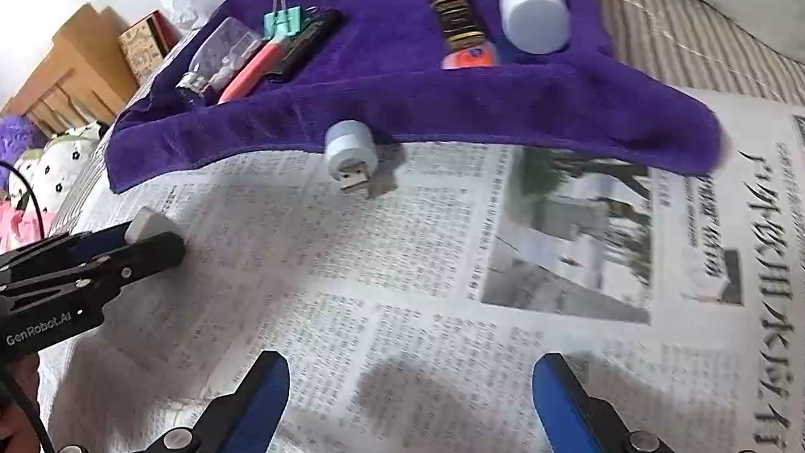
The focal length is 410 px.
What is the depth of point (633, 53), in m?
0.18
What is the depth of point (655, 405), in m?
0.10
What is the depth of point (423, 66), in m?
0.21
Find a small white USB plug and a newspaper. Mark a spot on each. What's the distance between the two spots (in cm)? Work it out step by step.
Small white USB plug: pixel (348, 152), depth ≈ 17.3 cm
Newspaper: pixel (534, 332), depth ≈ 13.0 cm
Gap across the image ≈ 9.8 cm
Depth gap = 17.3 − 13.0 = 4.3 cm
Straight-line distance = √(gap across the image² + depth gap²) = √(9.8² + 4.3²) = 10.7 cm
